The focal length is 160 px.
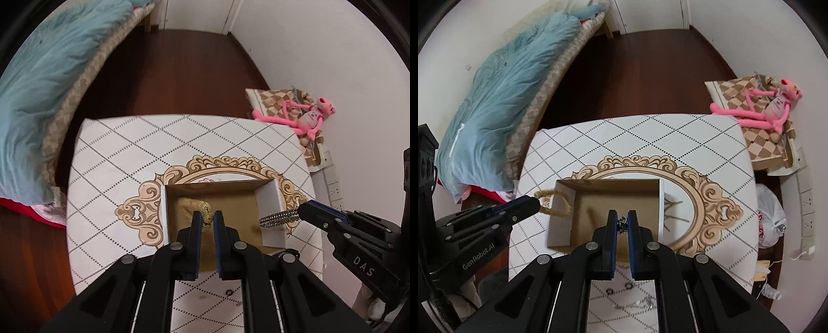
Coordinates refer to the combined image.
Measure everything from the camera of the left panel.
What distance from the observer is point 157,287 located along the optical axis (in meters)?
0.047

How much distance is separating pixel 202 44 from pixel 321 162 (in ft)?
5.328

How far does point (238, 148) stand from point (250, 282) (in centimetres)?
30.1

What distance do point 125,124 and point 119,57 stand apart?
133.4cm

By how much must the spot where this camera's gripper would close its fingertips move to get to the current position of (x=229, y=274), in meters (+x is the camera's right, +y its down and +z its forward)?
(0.011, 0.014, -0.066)

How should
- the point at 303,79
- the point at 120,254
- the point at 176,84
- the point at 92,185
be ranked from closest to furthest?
the point at 120,254, the point at 92,185, the point at 303,79, the point at 176,84

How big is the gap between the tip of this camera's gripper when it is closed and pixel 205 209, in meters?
0.011

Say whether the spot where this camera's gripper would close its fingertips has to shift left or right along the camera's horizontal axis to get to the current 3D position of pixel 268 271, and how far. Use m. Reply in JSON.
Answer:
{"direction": "right", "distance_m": 0.031}

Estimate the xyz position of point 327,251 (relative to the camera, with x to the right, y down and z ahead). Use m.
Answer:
(0.682, 0.433, 0.603)

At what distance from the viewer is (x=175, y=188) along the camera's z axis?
0.217m

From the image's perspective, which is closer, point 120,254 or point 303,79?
point 120,254

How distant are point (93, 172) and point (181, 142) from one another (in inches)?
7.32

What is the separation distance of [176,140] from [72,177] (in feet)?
0.763

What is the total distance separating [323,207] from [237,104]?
1039mm

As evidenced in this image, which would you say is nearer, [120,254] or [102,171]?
[120,254]

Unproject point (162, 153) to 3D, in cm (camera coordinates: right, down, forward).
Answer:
(-8.3, -4.0, 29.0)

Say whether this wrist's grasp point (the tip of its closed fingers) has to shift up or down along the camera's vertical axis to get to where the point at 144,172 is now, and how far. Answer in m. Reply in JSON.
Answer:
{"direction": "up", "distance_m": 0.037}

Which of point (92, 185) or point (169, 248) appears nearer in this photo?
point (169, 248)

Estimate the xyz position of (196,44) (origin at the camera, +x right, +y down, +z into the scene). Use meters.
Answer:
(-0.103, -1.398, 1.265)

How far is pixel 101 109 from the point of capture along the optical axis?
2.538 ft

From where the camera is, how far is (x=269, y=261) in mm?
67

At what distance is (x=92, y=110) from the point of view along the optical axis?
75.3 cm

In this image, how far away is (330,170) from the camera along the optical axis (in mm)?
630

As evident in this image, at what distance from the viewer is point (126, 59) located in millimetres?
981

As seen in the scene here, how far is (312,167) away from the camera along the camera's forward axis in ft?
2.274

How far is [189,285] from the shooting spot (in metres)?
0.218

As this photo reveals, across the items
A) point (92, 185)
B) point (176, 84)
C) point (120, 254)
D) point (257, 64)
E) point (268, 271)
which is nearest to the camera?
point (268, 271)
